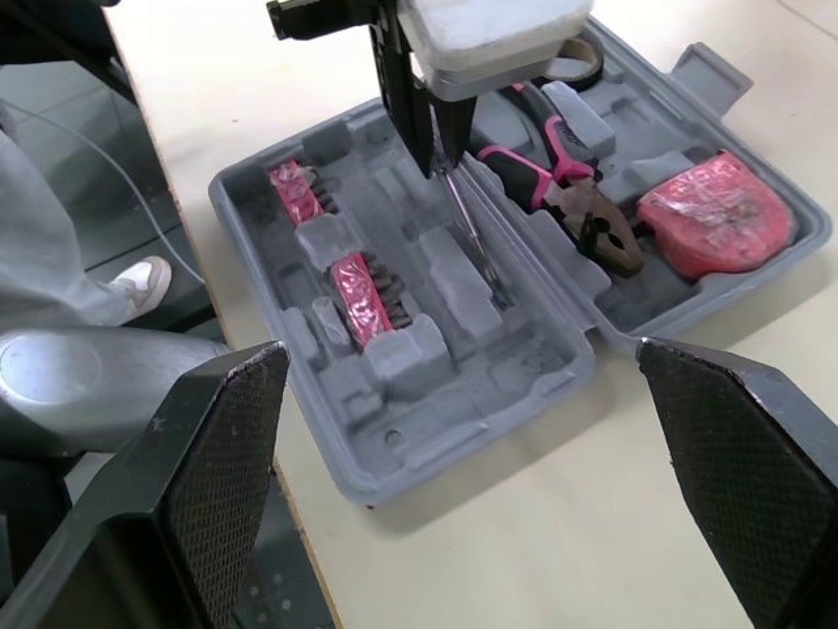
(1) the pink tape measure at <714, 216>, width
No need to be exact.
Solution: 6 centimeters
